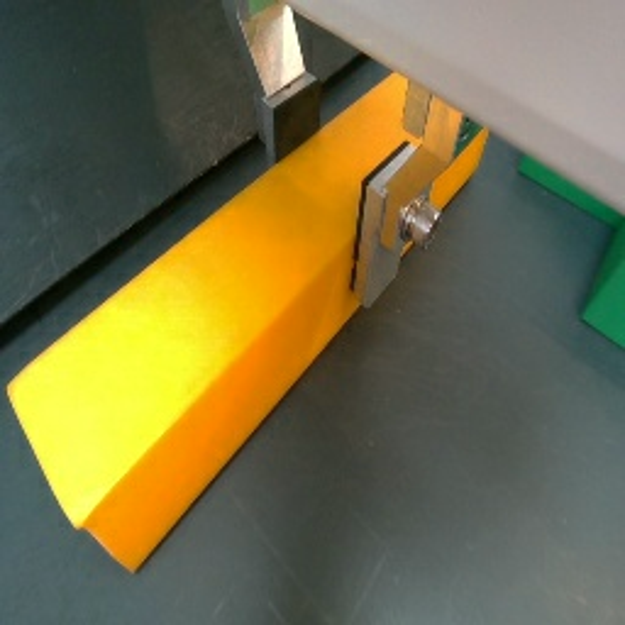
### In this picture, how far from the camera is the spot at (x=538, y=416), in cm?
That's 13.7 centimetres.

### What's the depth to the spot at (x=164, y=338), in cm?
Roughly 10.1 centimetres.

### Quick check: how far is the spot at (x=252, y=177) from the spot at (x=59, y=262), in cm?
I'd say 9.2 centimetres.

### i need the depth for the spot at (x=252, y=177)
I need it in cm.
Somewhere near 19.6 centimetres.

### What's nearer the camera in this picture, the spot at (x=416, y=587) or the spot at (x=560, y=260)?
The spot at (x=416, y=587) is closer to the camera.

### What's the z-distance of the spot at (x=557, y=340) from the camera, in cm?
Roughly 15.2 centimetres from the viewpoint.

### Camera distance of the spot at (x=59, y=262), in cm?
15.1 centimetres or so.

